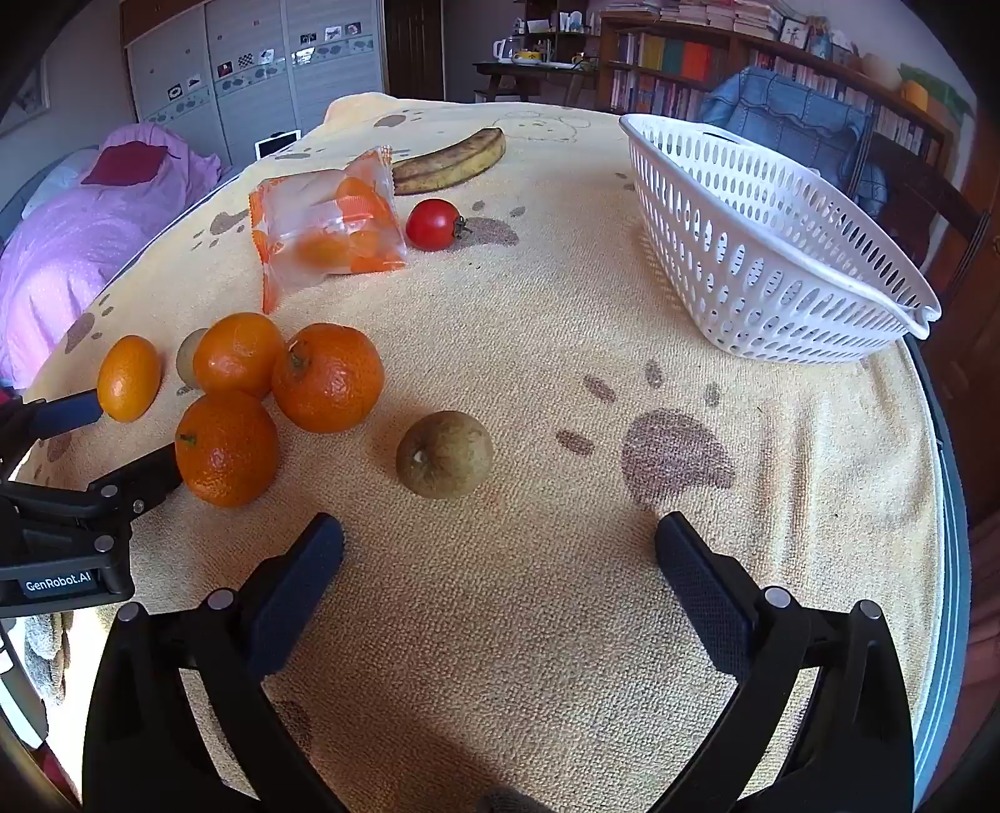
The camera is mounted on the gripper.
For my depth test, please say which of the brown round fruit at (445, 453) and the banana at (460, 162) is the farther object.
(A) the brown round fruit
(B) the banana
(B)
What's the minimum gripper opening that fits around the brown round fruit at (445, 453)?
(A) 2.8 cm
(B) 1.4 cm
(A)
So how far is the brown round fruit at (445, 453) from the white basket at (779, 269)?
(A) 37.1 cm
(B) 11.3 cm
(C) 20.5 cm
(B)
